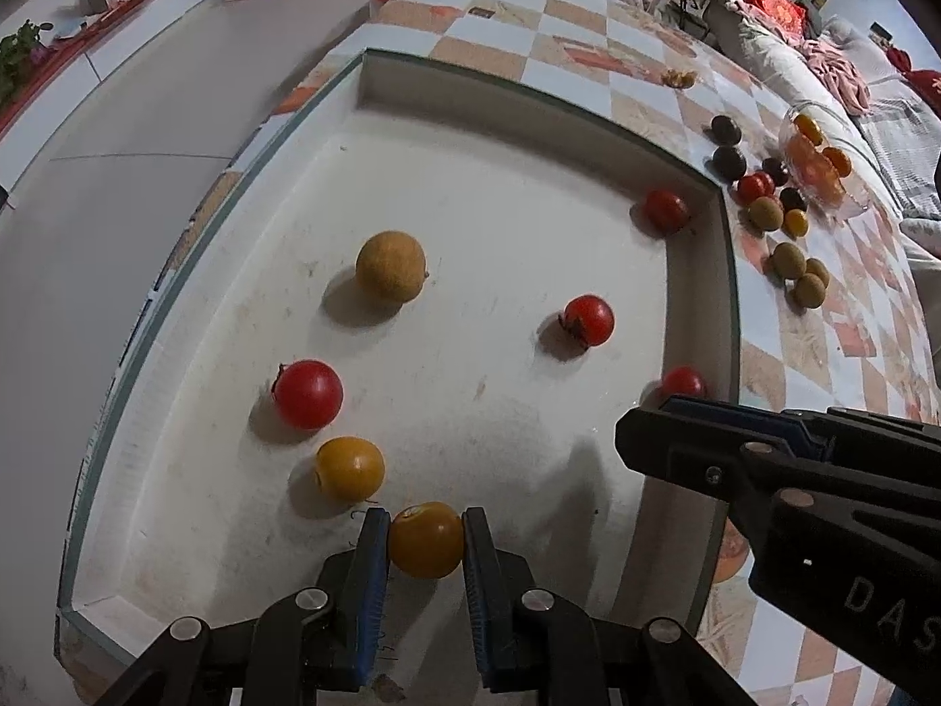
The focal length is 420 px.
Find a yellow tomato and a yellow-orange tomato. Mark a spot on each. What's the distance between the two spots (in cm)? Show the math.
Yellow tomato: at (350, 469), depth ≈ 12.6 cm
Yellow-orange tomato: at (426, 540), depth ≈ 10.9 cm
Offset in the image plane ≈ 2.9 cm
Depth offset = 12.6 − 10.9 = 1.7 cm
Distance = √(offset in the image plane² + depth offset²) = √(2.9² + 1.7²) = 3.4 cm
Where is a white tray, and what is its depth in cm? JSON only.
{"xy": [490, 108], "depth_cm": 17.9}
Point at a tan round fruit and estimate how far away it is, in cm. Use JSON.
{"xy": [390, 266], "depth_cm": 13.5}
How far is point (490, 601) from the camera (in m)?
0.080
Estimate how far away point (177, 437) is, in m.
0.141
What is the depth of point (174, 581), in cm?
12.9
